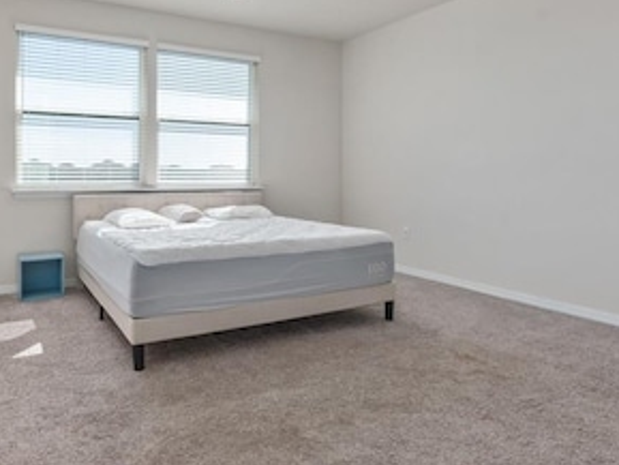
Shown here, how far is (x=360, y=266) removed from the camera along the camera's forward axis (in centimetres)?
352

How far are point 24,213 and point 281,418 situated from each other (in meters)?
3.11

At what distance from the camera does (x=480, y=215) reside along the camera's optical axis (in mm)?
4595

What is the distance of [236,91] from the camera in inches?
206

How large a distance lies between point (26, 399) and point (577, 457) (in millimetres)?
2233

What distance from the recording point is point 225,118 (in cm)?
520

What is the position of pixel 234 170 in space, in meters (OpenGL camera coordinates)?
(-0.83, 0.68, -5.34)

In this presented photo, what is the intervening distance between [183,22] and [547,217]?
3.59 m

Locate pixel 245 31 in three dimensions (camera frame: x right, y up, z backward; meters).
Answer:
(-0.70, 2.11, -5.14)

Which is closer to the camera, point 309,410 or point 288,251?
point 309,410

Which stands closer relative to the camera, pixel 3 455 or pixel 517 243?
pixel 3 455

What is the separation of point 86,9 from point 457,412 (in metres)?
4.19

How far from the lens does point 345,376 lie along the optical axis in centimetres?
274

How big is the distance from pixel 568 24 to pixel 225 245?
9.61ft

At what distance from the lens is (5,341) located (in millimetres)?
3034

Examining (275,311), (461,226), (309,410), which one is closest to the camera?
(309,410)

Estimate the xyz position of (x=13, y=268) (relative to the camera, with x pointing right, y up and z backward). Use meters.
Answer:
(-2.49, -0.29, -4.14)

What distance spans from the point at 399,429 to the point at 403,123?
358cm

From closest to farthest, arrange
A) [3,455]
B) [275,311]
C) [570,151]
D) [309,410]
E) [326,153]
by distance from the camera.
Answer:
[3,455], [309,410], [275,311], [570,151], [326,153]

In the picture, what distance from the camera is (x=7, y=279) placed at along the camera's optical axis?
13.6 ft

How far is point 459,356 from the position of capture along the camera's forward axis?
10.1 ft

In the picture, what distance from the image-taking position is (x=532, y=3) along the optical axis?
399 centimetres

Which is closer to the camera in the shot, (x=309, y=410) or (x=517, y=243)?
(x=309, y=410)
